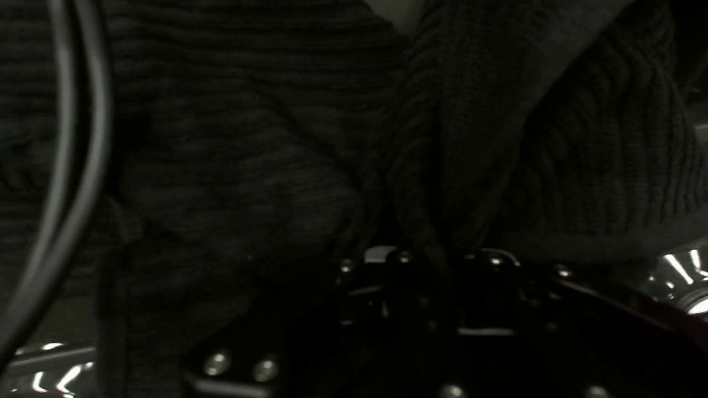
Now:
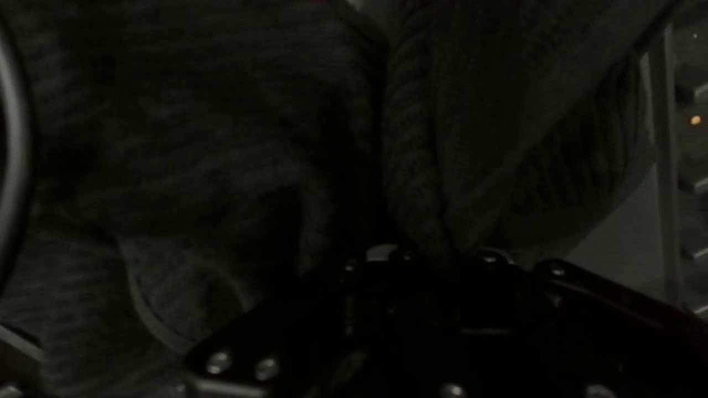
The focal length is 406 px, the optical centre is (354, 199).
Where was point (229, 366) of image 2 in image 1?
on the gripper
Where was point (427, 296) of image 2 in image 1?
on the gripper
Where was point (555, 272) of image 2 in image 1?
on the gripper
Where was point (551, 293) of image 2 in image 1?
on the gripper
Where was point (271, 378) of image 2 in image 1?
on the gripper
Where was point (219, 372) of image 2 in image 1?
on the gripper
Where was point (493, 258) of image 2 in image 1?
on the gripper
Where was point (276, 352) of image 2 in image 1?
on the gripper
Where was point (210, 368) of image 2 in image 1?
on the gripper
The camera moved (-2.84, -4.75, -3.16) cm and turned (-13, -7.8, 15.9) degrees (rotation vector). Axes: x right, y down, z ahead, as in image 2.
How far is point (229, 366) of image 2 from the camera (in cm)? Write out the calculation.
Match in image 1: it moves with the camera, so can't triangulate
Depth ≈ 8.1 cm
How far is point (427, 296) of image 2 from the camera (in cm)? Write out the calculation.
Match in image 1: it moves with the camera, so can't triangulate
Depth ≈ 9.9 cm
